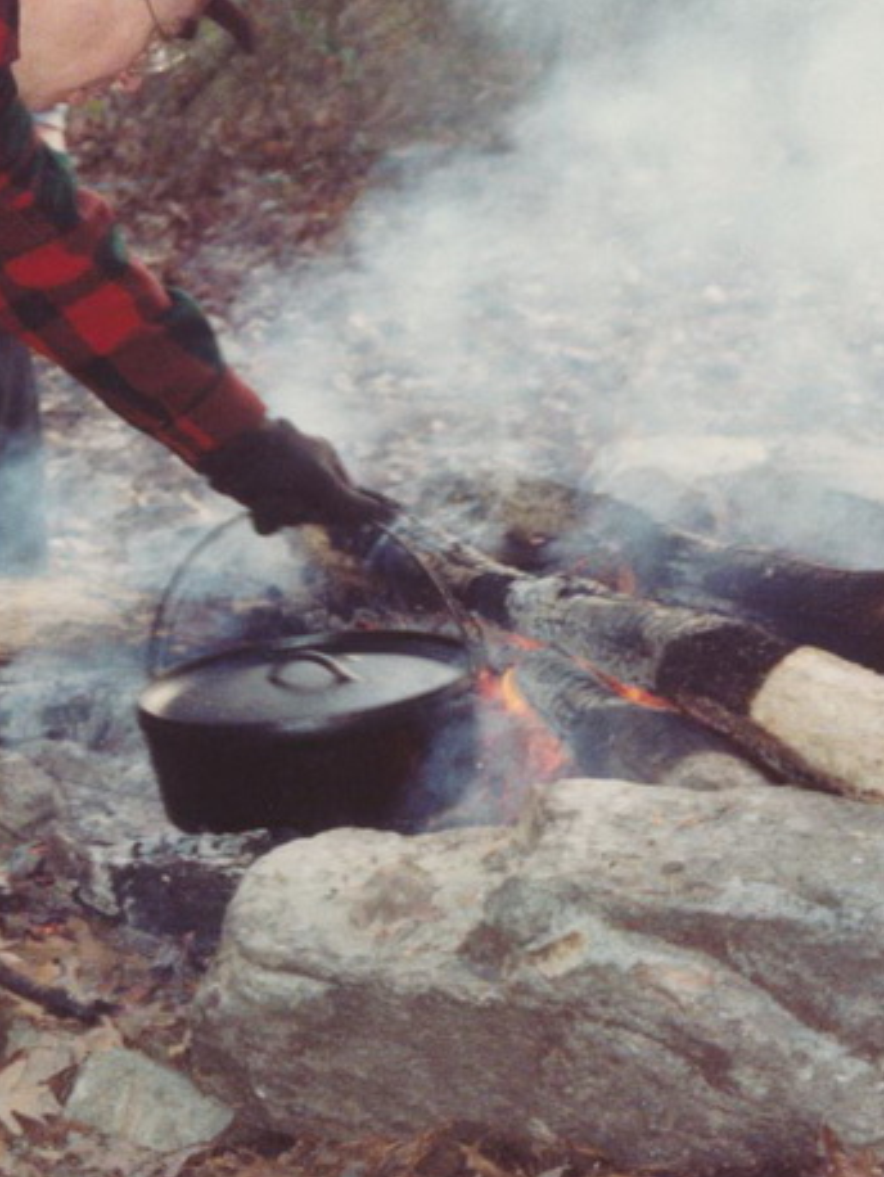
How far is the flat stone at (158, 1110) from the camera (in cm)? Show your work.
Edge pixels: (78, 1066), (224, 1135)
Real span ≈ 28.8 cm
Span in the image = √((224 - 78)² + (1135 - 1066)²) = 161 px
Focal length ≈ 2060 px
Depth = focal length × real span / span in the image = 2060 × 28.8 / 161 = 368.5 cm
